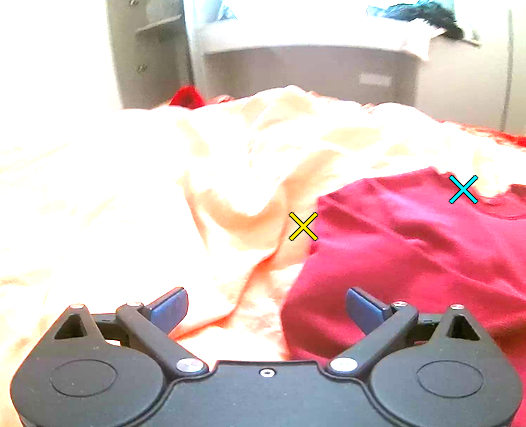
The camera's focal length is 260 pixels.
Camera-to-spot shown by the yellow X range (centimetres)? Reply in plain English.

The distance between the lens and the spot shown by the yellow X is 27.3 cm.

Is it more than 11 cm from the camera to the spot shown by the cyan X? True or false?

True.

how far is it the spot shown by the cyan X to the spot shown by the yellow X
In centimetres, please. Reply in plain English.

The actual distance between the spot shown by the cyan X and the spot shown by the yellow X is close to 21.2 cm.

